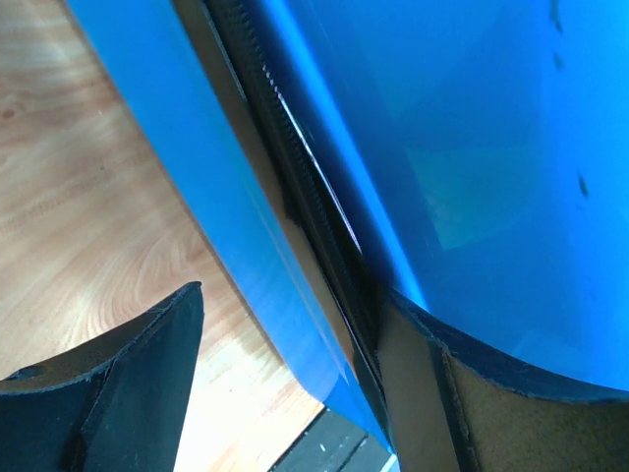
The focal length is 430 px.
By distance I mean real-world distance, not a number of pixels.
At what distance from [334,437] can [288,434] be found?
55 mm

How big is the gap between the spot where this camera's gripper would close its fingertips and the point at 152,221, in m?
0.096

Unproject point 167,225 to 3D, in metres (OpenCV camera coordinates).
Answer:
(-0.075, -0.005, 0.214)

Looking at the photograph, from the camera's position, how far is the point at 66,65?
0.560 ft

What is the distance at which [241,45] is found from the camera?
96mm

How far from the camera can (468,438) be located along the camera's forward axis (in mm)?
72

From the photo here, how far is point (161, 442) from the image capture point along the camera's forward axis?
0.321 ft

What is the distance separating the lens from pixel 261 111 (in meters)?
0.103

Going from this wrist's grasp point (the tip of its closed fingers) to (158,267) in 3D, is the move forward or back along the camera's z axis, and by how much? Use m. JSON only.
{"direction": "forward", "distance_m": 0.065}

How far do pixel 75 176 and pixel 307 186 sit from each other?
4.86 inches

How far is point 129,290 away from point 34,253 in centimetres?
4.6

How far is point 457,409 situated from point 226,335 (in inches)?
7.63

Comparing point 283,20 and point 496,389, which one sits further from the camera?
point 283,20

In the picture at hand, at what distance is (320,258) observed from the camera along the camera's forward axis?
121 mm

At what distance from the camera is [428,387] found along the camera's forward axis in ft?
0.299

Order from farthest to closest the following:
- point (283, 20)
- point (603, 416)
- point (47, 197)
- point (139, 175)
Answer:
point (139, 175)
point (47, 197)
point (283, 20)
point (603, 416)

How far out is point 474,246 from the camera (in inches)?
4.70

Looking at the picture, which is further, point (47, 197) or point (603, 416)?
point (47, 197)

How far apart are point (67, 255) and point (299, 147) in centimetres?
13.1

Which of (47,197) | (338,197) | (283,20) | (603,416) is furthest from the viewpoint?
(47,197)

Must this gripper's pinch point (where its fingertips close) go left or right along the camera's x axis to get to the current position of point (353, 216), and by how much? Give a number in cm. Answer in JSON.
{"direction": "right", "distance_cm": 2.1}

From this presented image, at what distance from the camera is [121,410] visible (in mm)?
74

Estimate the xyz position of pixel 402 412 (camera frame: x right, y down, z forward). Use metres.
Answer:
(0.023, 0.046, 0.112)

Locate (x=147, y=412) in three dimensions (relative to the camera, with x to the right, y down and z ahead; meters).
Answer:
(-0.035, 0.037, 0.088)

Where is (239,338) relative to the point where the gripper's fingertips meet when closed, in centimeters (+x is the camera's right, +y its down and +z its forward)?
(-3.7, 4.4, 11.0)

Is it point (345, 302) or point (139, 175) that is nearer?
point (345, 302)

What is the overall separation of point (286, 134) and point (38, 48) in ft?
0.417
